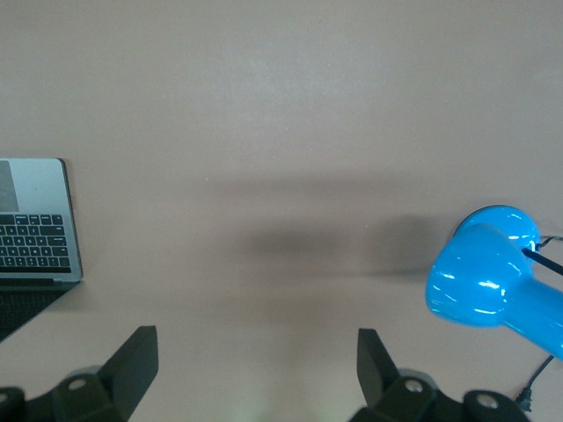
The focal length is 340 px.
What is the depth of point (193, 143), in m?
0.53
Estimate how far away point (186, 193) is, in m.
0.55
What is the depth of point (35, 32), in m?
0.49
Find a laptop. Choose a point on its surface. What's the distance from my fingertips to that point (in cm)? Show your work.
Where the fingertips would meet: at (261, 336), depth ≈ 16.4 cm
Laptop: at (40, 258), depth ≈ 57.0 cm
Ahead = object depth - fingertip depth = 57.0 - 16.4 = 40.6 cm
Right of the fingertips ≈ -40.2 cm
Down from the fingertips ≈ 1.9 cm
Distance = √(ahead² + right² + down²) = √(40.6² + (-40.2)² + 1.9²) = 57.2 cm
